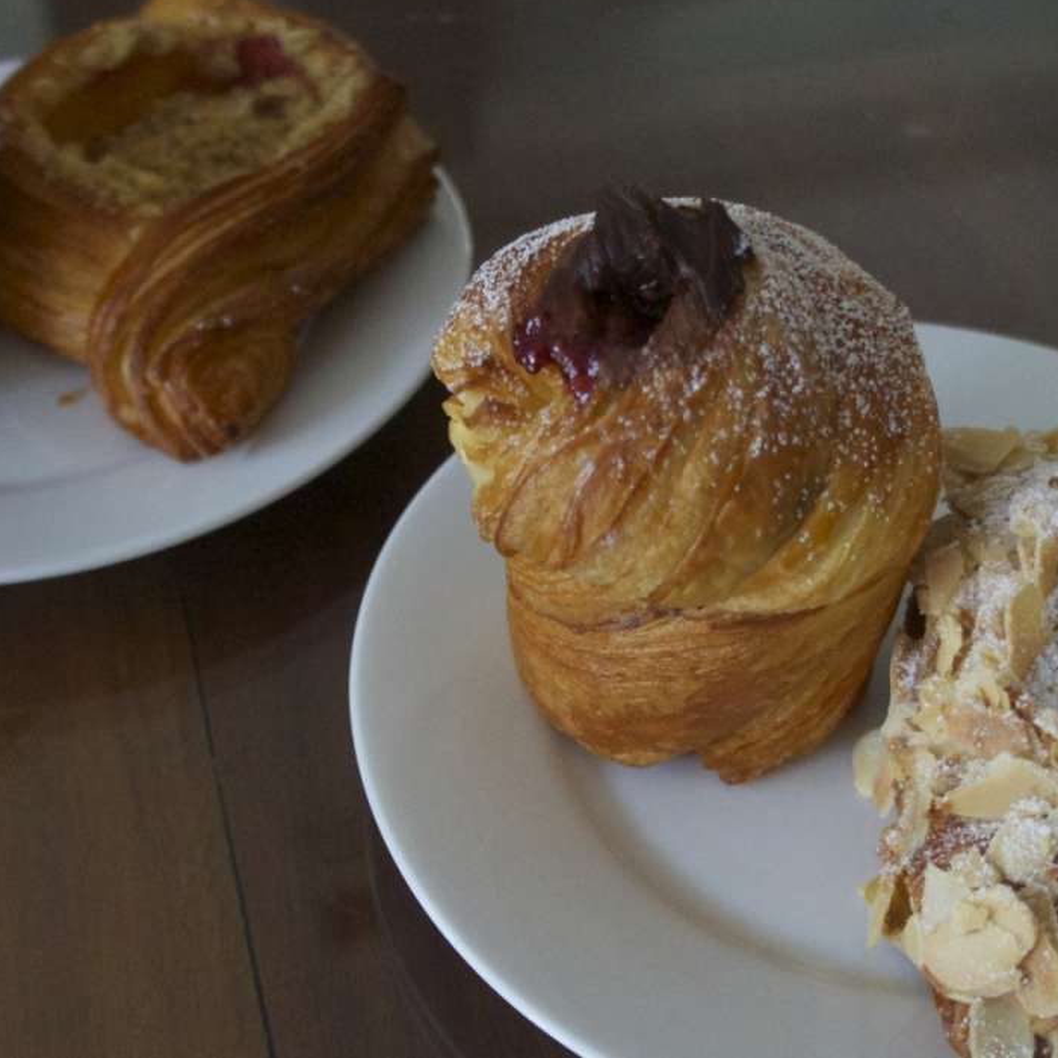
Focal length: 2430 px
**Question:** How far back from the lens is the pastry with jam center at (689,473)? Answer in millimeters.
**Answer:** 360

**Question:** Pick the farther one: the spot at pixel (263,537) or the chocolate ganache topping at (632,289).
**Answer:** spot at pixel (263,537)

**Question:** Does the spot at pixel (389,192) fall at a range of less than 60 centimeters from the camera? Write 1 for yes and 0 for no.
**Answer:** 1

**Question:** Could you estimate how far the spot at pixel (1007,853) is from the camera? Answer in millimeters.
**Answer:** 354

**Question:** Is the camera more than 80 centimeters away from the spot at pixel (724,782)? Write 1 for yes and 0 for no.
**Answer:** 0

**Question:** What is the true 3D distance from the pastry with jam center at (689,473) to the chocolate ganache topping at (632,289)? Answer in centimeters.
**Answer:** 2.9

